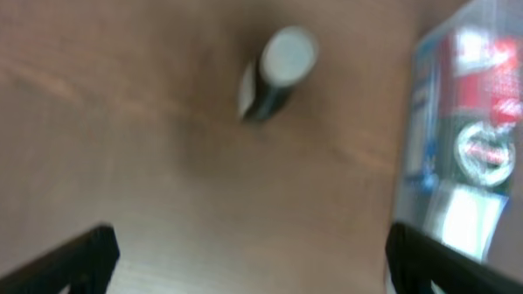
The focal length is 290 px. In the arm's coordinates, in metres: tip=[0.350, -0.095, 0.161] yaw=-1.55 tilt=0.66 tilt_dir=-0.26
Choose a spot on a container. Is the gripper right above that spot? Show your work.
Container: at (465, 145)
Spot straight below the gripper: (203, 204)
Error right in the image ≈ 0.231 m
Error up in the image ≈ 0.055 m
Image right, in the arm's axes = (cos(yaw), sin(yaw)) = (cos(-1.55), sin(-1.55)) = (0.021, -1.000)
Image up, in the arm's axes = (-sin(yaw), cos(yaw)) = (1.000, 0.021)
Move = error right × image right + error up × image up = 0.231 × (0.021, -1.000) + 0.055 × (1.000, 0.021) = (0.060, -0.230) m
Target = tip + move = (0.350, -0.095) + (0.060, -0.230) = (0.410, -0.325) m
Length of the move = √(0.060² + (-0.230)²) = 0.238 m
Lined up (within 0.02 m)? 0.238 ≥ 0.02, so no
